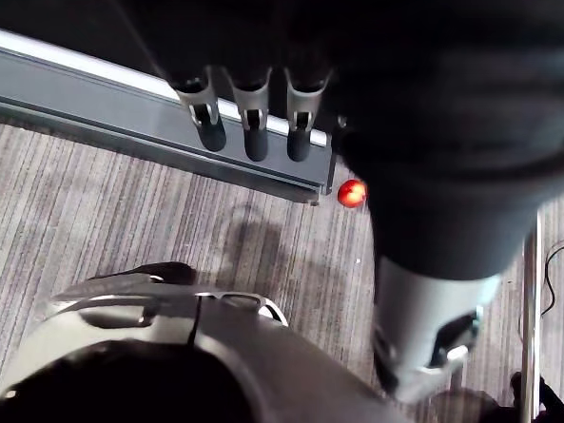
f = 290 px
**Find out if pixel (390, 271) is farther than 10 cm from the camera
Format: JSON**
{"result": false}

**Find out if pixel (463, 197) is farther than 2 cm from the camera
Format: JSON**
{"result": true}

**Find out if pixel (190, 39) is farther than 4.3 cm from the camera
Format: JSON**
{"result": true}

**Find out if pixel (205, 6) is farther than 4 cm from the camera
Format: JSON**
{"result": true}

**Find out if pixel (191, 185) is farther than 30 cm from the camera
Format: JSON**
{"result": true}

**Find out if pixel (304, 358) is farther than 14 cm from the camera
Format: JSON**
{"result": false}

